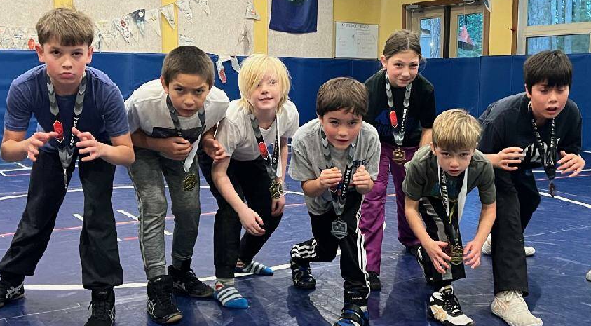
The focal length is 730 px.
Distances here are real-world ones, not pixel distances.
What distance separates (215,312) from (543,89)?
176 centimetres

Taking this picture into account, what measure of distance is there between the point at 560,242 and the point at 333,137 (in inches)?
87.4

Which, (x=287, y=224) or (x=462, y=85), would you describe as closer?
(x=287, y=224)

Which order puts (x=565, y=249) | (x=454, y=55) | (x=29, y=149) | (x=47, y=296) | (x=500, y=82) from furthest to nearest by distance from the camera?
(x=454, y=55) → (x=500, y=82) → (x=565, y=249) → (x=47, y=296) → (x=29, y=149)

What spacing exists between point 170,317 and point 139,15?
9.54 m

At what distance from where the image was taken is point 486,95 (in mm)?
11505

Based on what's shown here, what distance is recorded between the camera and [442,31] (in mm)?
13608

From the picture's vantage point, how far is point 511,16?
12.0m

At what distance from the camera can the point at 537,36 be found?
1188 cm

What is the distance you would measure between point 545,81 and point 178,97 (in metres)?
1.61

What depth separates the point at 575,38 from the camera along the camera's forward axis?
11.4m

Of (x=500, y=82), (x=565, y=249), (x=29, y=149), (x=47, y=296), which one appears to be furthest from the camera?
(x=500, y=82)

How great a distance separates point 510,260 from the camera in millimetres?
3210

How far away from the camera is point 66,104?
9.62ft

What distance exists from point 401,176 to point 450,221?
1.01 metres

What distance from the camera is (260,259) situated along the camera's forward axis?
13.6ft

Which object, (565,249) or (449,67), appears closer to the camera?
(565,249)

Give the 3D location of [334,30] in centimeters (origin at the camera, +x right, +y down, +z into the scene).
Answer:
(76, -260, 1433)

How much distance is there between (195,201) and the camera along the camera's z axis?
3.36 m

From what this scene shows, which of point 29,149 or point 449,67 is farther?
point 449,67

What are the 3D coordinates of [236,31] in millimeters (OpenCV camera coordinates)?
(-1049, -2342, 12966)

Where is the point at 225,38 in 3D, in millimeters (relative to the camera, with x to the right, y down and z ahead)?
(-1238, -2200, 12858)

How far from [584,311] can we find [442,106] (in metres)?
9.47
